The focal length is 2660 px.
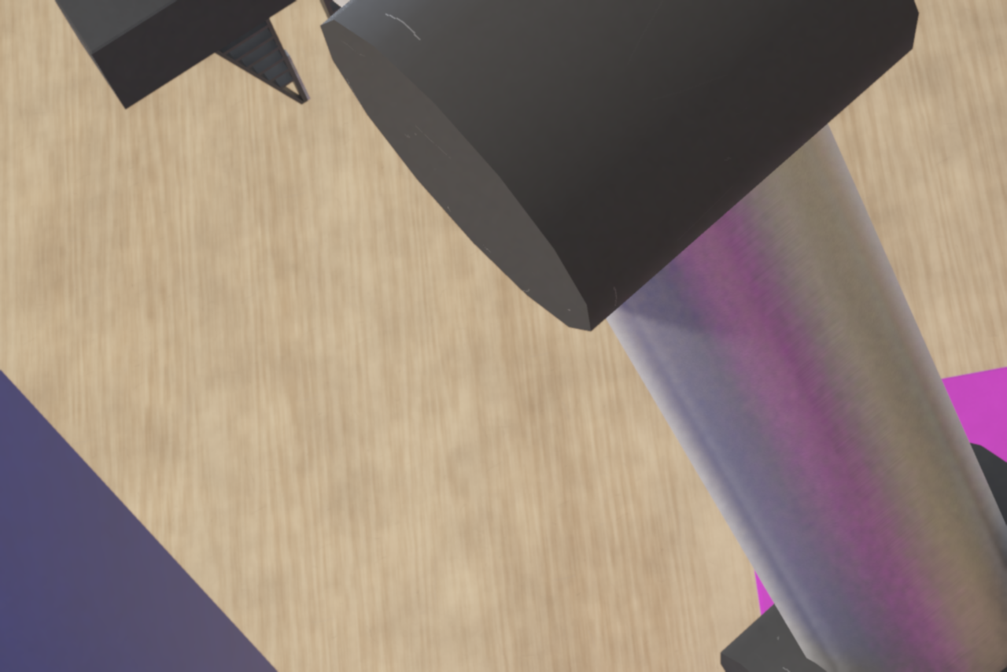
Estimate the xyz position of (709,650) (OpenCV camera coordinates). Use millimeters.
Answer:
(150, 229, 1940)

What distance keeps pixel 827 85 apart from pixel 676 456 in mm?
1382

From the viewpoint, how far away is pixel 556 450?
2040mm

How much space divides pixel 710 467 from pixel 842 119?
4.531 ft

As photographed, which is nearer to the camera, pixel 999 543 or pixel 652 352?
pixel 652 352

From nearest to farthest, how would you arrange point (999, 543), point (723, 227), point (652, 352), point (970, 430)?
point (723, 227) → point (652, 352) → point (999, 543) → point (970, 430)

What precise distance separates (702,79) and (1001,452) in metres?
0.55

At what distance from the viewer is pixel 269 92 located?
225.2 centimetres

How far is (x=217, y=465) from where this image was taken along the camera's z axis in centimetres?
210.3

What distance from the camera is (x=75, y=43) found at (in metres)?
2.32

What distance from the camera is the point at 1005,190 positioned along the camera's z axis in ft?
6.73

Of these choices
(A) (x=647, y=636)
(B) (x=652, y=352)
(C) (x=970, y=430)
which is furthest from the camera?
(A) (x=647, y=636)

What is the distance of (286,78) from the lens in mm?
1065

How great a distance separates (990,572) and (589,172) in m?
0.27

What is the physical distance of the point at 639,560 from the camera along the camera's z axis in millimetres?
1984

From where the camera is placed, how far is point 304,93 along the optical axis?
3.538 ft

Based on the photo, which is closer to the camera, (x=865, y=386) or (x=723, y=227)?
(x=723, y=227)

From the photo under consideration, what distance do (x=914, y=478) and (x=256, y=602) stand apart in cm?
132.1

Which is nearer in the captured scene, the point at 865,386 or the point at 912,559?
the point at 865,386

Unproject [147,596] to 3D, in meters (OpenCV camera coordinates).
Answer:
(-0.164, 0.119, 1.223)

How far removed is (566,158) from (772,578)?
0.24m

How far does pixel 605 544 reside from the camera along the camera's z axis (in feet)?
6.55

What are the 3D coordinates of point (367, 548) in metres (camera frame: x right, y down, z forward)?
(-0.105, 0.163, 2.041)
